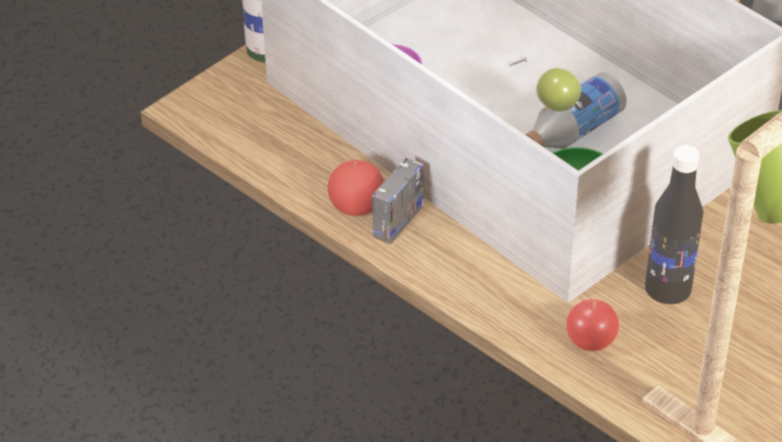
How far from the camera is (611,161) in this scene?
222.1 cm

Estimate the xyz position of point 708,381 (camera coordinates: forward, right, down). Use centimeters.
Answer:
(209.8, 36.3, 18.4)

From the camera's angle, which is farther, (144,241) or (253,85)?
(144,241)

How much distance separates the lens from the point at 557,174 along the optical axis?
87.20 inches

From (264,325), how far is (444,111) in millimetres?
956

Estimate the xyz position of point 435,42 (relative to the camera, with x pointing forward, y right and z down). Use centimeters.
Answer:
(271.4, 6.6, -26.4)

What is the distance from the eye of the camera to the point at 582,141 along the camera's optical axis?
2.55m

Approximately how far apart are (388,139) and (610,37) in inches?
15.61

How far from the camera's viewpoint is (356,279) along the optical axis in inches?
128.72

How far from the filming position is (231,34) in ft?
12.39

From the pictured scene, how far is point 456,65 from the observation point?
267.5 cm

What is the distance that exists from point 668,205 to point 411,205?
0.37 meters

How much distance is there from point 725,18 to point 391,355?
3.155ft

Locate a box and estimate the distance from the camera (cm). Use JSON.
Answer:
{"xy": [397, 201], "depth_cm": 238.2}

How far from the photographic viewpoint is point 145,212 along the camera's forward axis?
3400 mm

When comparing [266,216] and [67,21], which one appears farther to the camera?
[67,21]

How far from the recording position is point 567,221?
2.25m
